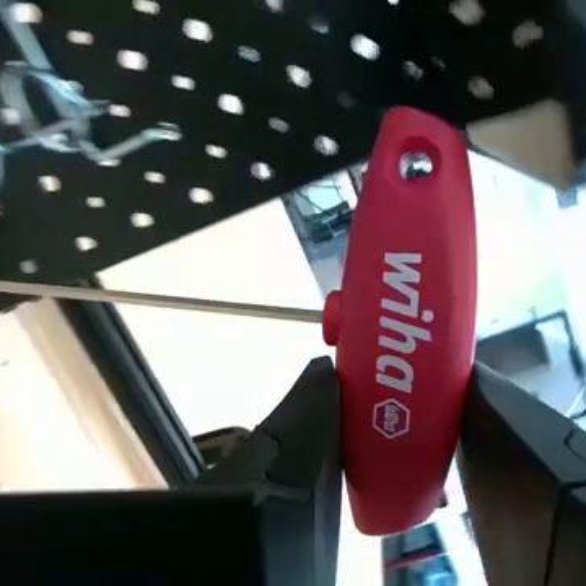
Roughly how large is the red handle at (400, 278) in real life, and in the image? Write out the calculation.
True size ≈ 7.7 cm
Opposite edges: (400, 108), (400, 531)
Size in pixels = 531 − 108 = 423 px
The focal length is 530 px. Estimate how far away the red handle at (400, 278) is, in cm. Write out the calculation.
Depth = focal length × true size ÷ size in pixels = 530 × 7.7 ÷ 423 = 9.6 cm
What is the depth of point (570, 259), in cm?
321.6
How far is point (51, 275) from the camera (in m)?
0.21
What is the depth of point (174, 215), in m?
0.20
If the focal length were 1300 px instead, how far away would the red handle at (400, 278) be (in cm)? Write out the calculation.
Depth = focal length × true size ÷ size in pixels = 1300 × 7.7 ÷ 423 = 23.7 cm
